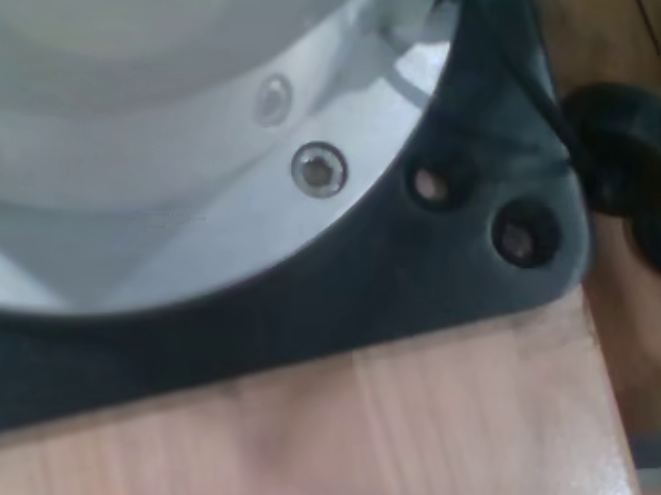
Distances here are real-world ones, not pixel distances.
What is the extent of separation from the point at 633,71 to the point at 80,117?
1.007 metres

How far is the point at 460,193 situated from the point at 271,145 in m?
0.065

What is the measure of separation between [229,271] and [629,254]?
88.2 centimetres

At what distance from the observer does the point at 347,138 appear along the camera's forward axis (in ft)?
0.452

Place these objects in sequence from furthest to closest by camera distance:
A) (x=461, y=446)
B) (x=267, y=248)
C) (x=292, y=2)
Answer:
(x=461, y=446) > (x=267, y=248) > (x=292, y=2)

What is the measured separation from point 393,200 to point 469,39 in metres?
0.026

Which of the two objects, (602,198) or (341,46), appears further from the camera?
(602,198)

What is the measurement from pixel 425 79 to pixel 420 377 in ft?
0.170

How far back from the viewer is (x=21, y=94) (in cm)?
9.4

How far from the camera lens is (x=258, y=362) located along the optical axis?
0.543ft

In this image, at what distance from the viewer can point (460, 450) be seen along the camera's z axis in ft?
0.630

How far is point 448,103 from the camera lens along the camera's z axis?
0.181m

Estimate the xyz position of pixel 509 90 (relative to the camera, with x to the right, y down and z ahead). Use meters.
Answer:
(0.030, -0.027, 0.200)

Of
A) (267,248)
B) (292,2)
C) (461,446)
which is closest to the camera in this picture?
(292,2)

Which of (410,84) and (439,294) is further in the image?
(439,294)

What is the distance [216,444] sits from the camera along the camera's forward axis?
0.606ft

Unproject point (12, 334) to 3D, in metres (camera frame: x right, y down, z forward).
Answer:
(-0.044, 0.012, 0.163)

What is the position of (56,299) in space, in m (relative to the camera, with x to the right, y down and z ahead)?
(-0.037, 0.007, 0.159)

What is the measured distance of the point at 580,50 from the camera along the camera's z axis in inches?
41.25

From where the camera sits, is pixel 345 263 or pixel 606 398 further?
pixel 606 398

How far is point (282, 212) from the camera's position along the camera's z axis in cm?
15.3

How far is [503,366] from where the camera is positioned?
0.196 m
